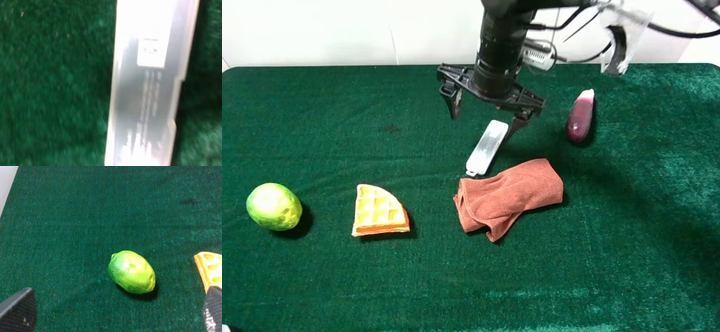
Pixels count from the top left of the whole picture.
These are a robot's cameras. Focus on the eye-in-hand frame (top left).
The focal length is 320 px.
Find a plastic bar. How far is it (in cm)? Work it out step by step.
Location: (153, 78)
Opposite edges: (111, 88), (179, 96)
Apparent span = √((179 − 111)² + (96 − 88)²) = 68 px
True span ≈ 3.5 cm
Depth = focal length × true span / apparent span = 320 × 3.5 / 68 = 16.5 cm
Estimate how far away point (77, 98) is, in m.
0.187
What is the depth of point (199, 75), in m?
0.171
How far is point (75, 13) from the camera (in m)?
0.169
